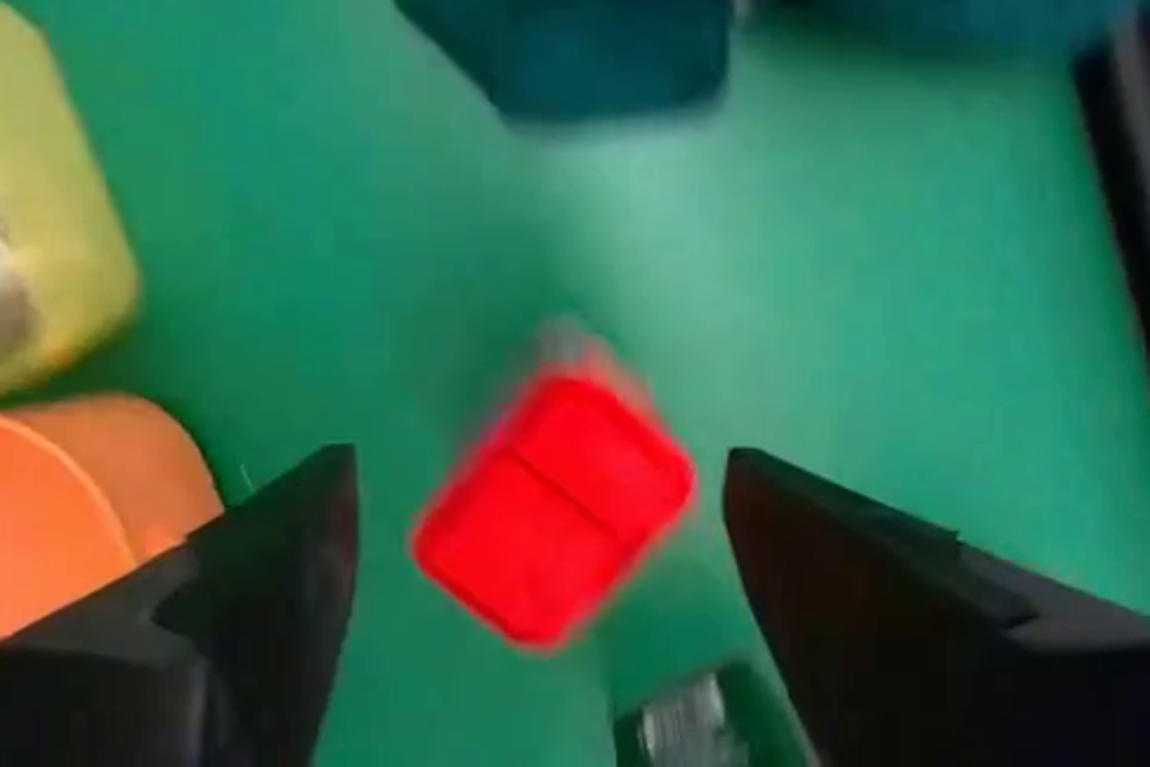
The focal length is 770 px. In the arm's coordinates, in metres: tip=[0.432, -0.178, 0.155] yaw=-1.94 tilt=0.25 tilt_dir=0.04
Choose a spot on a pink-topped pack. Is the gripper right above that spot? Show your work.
Pink-topped pack: at (553, 510)
Spot straight below the gripper: (546, 381)
Gap right in the picture ≈ 0.003 m
Gap up in the picture ≈ -0.032 m
Picture right, in the arm's axes = (cos(yaw), sin(yaw)) = (cos(-1.94), sin(-1.94)) = (-0.361, -0.933)
Picture up, in the arm's axes = (-sin(yaw), cos(yaw)) = (0.933, -0.361)
Move = gap right × picture right + gap up × picture up = 0.003 × (-0.361, -0.933) + (-0.032) × (0.933, -0.361) = (-0.031, 0.009) m
Target = tip + move = (0.432, -0.178) + (-0.031, 0.009) = (0.401, -0.169) m
Distance to move = √((-0.031)² + 0.009²) = 0.032 m
Lined up (within 0.02 m)? 0.032 ≥ 0.02, so no
